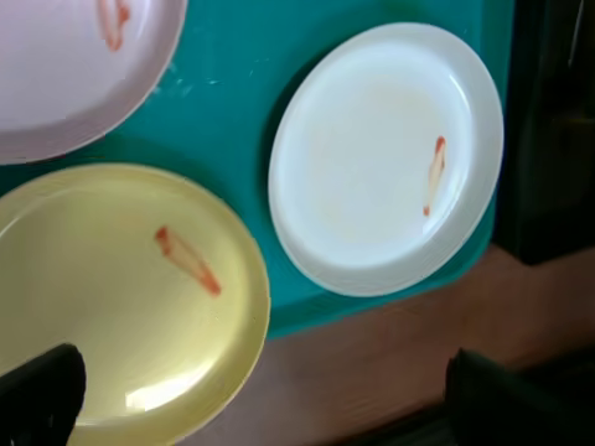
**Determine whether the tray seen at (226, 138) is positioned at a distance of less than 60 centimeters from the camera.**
yes

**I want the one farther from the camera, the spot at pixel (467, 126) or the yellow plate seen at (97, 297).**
the spot at pixel (467, 126)

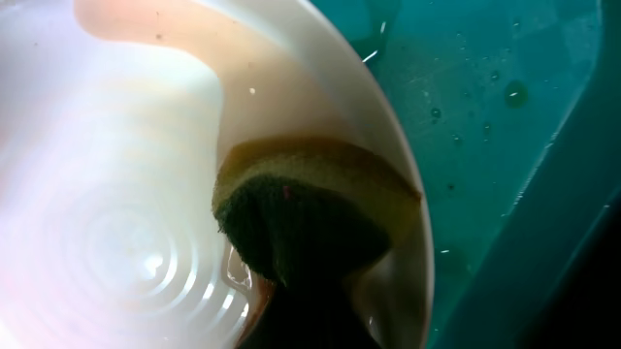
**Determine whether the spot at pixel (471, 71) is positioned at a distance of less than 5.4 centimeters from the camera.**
no

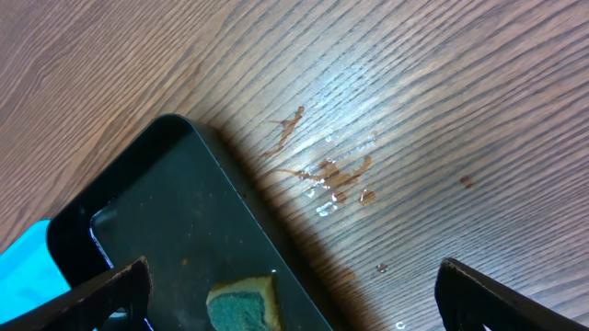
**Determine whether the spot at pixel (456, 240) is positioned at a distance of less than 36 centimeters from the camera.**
yes

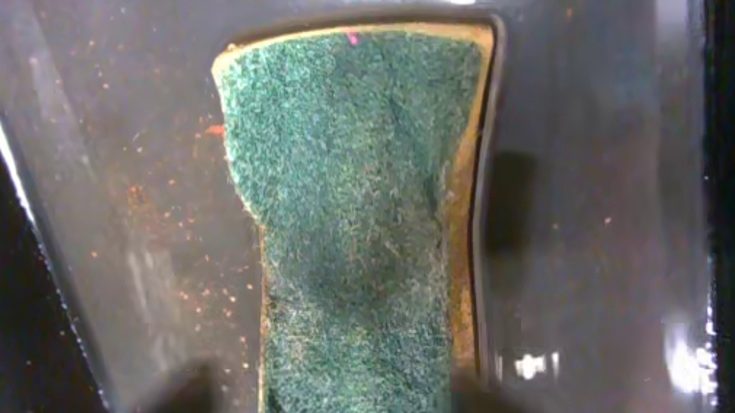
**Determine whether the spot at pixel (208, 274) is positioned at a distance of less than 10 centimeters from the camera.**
no

